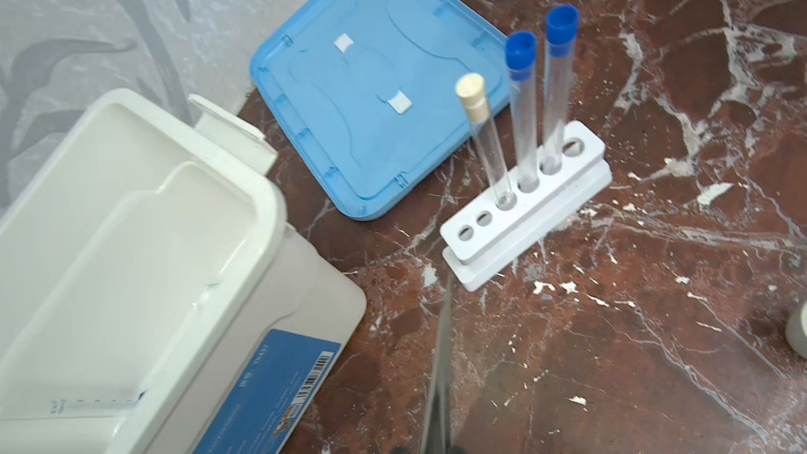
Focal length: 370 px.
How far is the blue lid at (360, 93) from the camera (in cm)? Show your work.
Actual span ≈ 25.6 cm
Endpoints: (297, 150), (463, 3)
Span in pixels = √((463 - 297)² + (150 - 3)²) = 222 px
Distance = focal length × actual span / span in pixels = 370 × 25.6 / 222 = 42.7 cm
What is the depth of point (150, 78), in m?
0.449
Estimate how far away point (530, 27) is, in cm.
40.3
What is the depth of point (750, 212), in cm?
28.2
